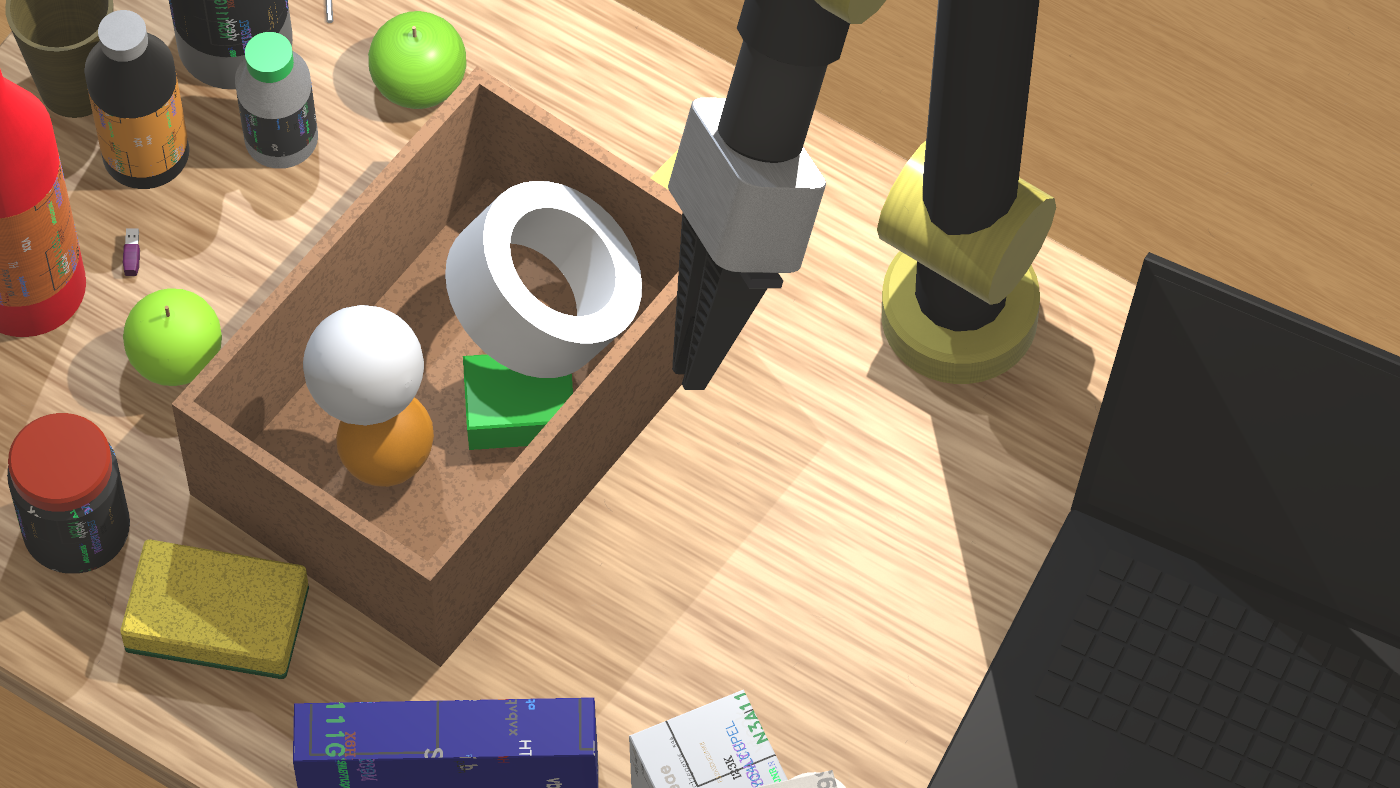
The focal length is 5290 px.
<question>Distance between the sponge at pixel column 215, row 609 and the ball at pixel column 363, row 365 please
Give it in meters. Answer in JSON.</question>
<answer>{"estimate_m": 0.18}</answer>
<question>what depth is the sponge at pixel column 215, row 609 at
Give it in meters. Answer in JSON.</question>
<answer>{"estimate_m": 3.24}</answer>
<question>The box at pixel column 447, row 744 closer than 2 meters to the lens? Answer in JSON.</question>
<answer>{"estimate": false}</answer>
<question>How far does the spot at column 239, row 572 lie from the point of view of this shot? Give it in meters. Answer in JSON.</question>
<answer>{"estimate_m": 3.26}</answer>
